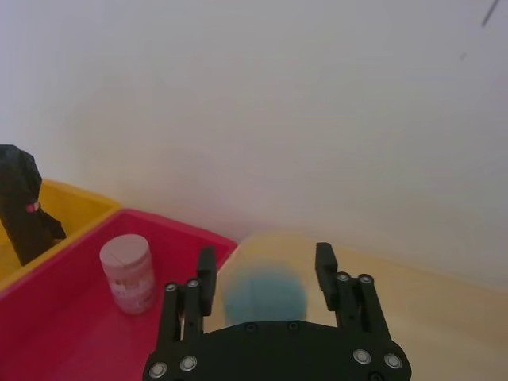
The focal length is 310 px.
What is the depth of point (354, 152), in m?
0.335
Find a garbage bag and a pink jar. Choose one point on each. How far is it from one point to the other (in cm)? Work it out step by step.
Garbage bag: pixel (32, 230), depth ≈ 38.1 cm
Pink jar: pixel (125, 258), depth ≈ 31.5 cm
Offset in the image plane ≈ 14.5 cm
Depth offset = 38.1 - 31.5 = 6.6 cm
Distance = √(offset in the image plane² + depth offset²) = √(14.5² + 6.6²) = 15.9 cm
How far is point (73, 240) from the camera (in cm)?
35.5
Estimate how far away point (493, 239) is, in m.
0.317
